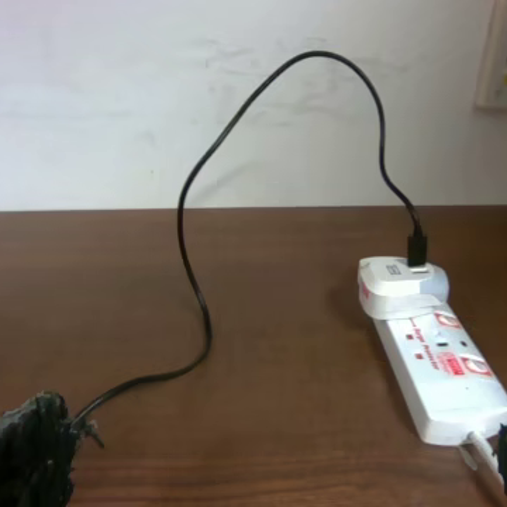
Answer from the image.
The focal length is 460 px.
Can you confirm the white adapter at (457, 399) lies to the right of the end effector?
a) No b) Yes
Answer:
b
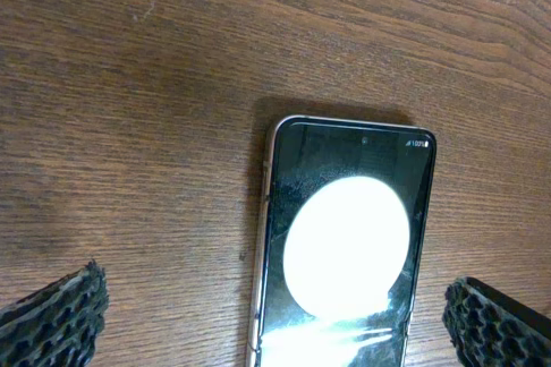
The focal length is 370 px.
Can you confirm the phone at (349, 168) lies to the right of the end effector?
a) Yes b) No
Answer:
a
